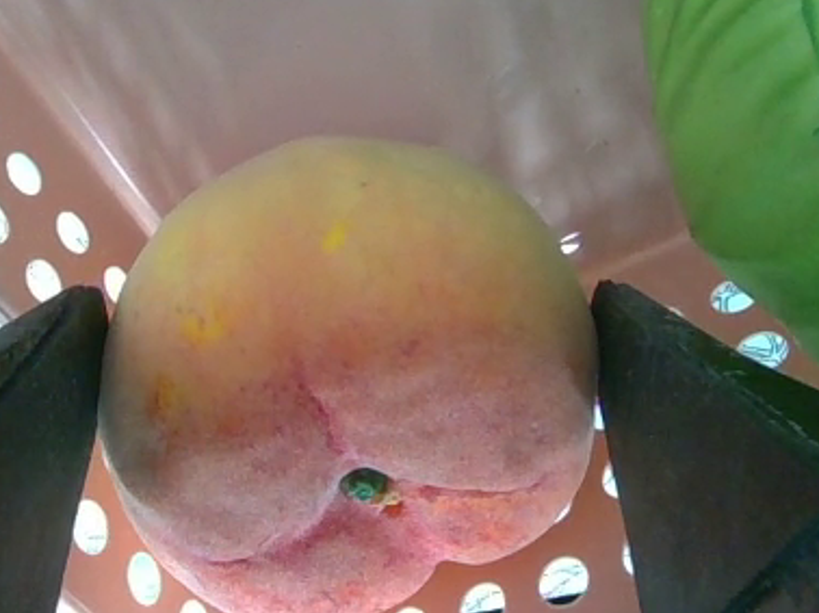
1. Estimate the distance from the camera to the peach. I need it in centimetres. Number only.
12.0
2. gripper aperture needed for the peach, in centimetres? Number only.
7.1
